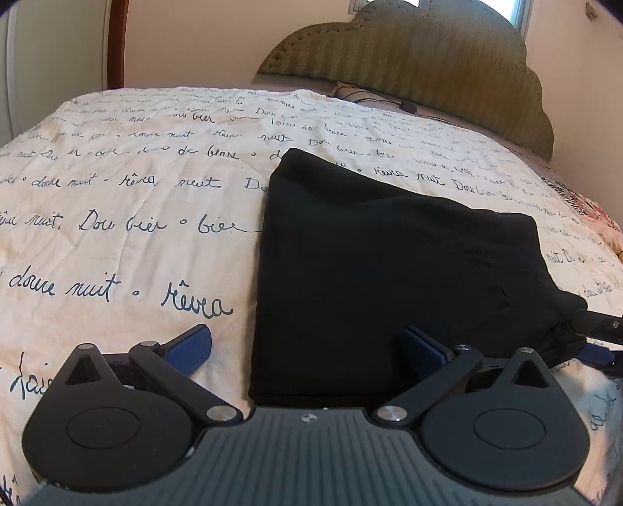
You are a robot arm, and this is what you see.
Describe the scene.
A folded black cloth lies on a bed covered with a white sheet printed with blue cursive writing. Behind it are a scalloped olive headboard, pale walls and part of a window. Dark gripper parts with blue pads show along the bottom and at the right edge.
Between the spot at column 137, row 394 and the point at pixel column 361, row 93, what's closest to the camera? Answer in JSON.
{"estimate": "spot at column 137, row 394"}
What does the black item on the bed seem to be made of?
Soft woven or knit fabric
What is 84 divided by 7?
84 divided by 7 is 12.
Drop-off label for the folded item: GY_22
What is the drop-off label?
GY_22
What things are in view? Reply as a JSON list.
["black folded cloth", "white sheet with blue writing", "bed", "olive headboard", "wall", "window", "gripper"]
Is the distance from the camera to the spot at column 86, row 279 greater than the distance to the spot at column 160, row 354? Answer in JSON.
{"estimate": true}
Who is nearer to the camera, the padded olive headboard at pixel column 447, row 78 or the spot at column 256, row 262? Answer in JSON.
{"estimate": "spot at column 256, row 262"}
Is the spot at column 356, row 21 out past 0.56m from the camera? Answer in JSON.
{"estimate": true}
